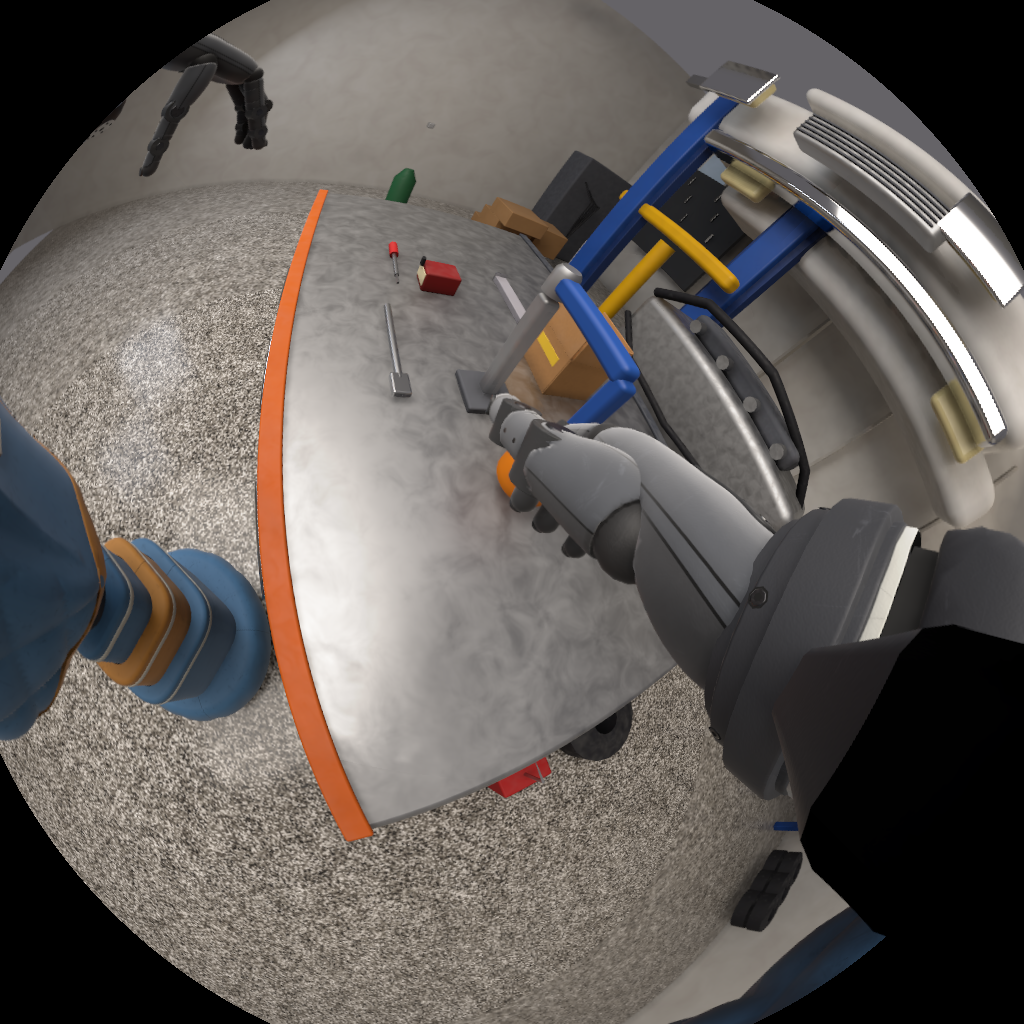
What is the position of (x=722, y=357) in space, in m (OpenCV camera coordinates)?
(1.217, -0.893, 1.572)

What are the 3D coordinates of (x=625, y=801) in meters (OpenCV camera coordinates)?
(0.590, 1.504, 1.253)

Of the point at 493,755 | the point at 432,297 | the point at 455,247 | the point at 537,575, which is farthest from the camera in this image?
the point at 455,247

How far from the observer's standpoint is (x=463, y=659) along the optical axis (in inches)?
17.36

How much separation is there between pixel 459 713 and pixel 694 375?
2014 mm

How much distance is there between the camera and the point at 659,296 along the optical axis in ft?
5.700

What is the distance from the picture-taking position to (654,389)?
1.929 meters

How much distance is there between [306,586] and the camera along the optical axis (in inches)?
14.87

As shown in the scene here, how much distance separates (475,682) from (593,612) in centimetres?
25.4

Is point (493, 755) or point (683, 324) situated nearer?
point (493, 755)

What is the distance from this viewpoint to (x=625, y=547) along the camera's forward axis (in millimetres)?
82

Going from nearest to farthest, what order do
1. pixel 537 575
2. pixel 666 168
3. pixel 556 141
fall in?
pixel 537 575 < pixel 666 168 < pixel 556 141

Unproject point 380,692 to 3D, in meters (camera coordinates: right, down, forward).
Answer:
(-0.166, 0.228, 0.369)

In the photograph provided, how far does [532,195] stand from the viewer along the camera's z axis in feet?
11.621

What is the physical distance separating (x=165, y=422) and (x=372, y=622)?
5.200 ft

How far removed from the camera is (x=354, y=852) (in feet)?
2.270

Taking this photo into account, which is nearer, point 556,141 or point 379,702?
point 379,702

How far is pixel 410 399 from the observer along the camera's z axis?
58.2 centimetres

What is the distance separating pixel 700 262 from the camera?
173.6 cm

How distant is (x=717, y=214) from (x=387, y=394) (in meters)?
4.668

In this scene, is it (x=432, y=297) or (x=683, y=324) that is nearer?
(x=432, y=297)

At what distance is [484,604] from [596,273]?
10.779ft

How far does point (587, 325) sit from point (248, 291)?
234.0cm
